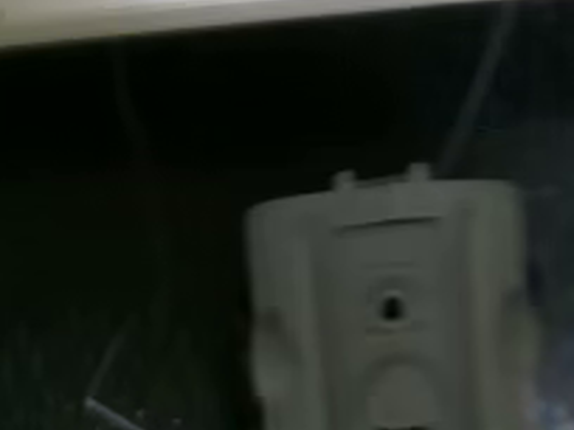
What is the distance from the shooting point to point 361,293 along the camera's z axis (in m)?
0.14

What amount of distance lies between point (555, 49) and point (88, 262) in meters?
0.12

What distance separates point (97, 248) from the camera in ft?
0.72

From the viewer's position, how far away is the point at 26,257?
22.1 cm

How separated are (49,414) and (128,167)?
61 mm

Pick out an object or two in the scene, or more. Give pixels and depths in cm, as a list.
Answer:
- toy truck [398,428]: 14.1 cm

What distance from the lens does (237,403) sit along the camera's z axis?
0.21 meters

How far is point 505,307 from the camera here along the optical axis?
142mm

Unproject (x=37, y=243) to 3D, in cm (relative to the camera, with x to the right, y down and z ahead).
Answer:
(-5.7, 0.7, 22.1)

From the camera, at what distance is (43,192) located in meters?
0.22

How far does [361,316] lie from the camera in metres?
0.14

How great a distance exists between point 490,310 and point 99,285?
10.9cm

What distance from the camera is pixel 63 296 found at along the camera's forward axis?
0.720 ft

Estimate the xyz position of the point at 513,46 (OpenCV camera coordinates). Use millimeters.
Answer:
(54, -40, 214)
